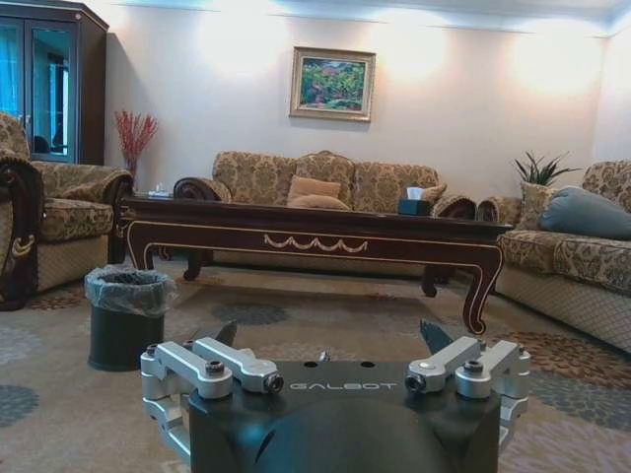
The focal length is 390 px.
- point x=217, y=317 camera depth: 1.73m
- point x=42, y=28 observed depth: 3.29m
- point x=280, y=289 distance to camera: 2.38m
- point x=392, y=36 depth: 3.69m
